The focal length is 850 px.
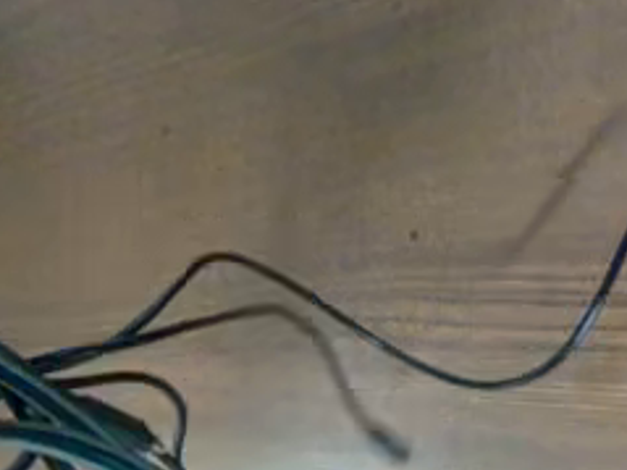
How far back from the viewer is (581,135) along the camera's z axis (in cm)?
36.9

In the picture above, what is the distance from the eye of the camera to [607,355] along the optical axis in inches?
13.92

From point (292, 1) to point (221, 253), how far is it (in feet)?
0.50

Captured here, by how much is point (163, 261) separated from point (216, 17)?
0.516 ft

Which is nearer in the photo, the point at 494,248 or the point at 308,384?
the point at 494,248

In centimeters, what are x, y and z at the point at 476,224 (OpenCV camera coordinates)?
(7.6, -0.4, 40.1)

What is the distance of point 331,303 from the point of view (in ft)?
1.51

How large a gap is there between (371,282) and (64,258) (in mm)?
295

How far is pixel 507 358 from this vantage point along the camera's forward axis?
385 millimetres

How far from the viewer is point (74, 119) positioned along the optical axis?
2.099ft

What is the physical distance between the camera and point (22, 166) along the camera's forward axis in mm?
689

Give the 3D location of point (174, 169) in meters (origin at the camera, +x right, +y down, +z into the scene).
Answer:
(-0.090, -0.041, 0.556)

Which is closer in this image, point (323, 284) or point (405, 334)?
point (405, 334)

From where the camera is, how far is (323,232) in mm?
465

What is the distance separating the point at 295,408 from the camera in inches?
18.63

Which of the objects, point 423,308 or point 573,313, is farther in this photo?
point 423,308

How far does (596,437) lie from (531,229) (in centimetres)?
9.4

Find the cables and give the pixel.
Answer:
[90,447]
